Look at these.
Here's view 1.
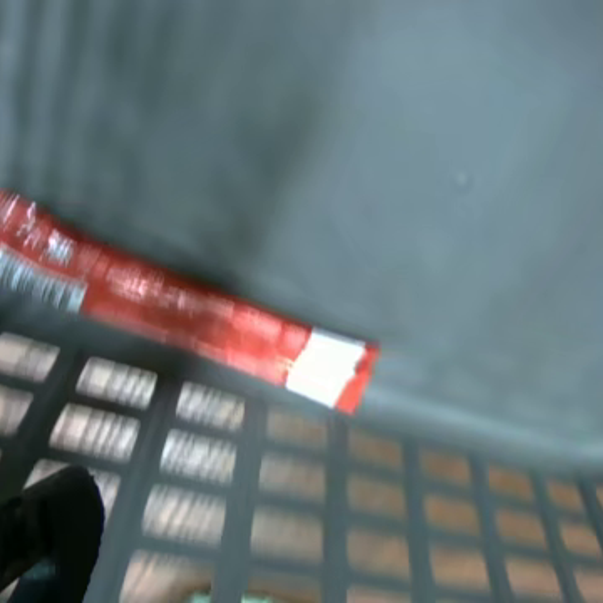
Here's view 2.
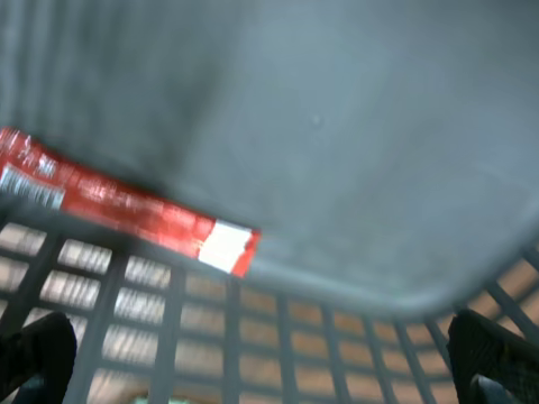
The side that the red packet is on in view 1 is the left.
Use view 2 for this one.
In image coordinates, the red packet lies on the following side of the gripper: left.
